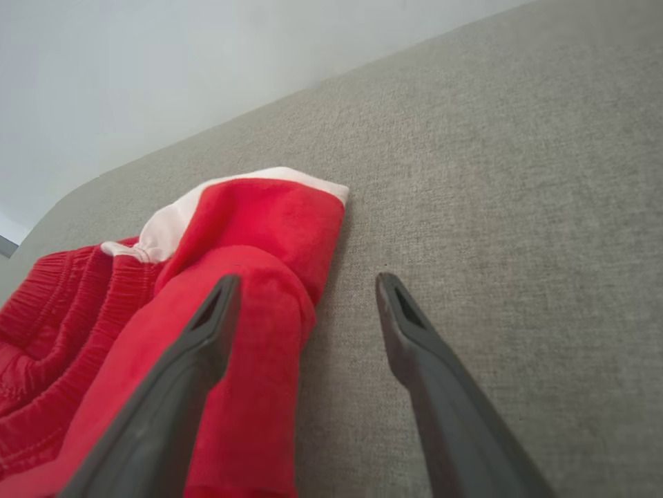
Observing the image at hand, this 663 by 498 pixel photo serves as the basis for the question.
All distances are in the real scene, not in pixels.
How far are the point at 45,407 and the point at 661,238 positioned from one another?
0.23 m

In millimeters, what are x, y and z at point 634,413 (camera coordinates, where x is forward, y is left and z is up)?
(83, -75, -41)

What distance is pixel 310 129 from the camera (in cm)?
21.0

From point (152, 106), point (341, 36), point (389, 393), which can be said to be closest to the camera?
point (389, 393)

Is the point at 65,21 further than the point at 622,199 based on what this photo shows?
Yes

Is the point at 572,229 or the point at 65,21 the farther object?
the point at 65,21

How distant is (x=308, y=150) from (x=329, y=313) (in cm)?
10.8

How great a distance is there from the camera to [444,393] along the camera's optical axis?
0.222 feet

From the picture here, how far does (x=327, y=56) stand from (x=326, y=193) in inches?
12.75

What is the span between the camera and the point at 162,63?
43.2cm

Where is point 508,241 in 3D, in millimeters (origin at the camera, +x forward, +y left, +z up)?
(119, -61, 2)

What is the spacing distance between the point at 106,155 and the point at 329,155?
1.846ft

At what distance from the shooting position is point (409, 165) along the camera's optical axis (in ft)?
0.52

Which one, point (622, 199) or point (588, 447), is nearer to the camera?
point (588, 447)

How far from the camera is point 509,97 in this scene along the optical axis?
0.16m

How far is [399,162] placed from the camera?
16.0 centimetres

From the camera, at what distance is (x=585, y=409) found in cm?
8.7

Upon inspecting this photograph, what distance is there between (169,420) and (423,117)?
0.17 meters

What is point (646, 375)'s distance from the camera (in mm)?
86

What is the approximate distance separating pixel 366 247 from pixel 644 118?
0.12 meters

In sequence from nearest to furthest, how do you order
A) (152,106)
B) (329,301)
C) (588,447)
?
(588,447), (329,301), (152,106)

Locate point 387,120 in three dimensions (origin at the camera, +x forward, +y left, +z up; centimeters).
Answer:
(18.4, -3.0, 7.0)

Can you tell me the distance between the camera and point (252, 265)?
120mm
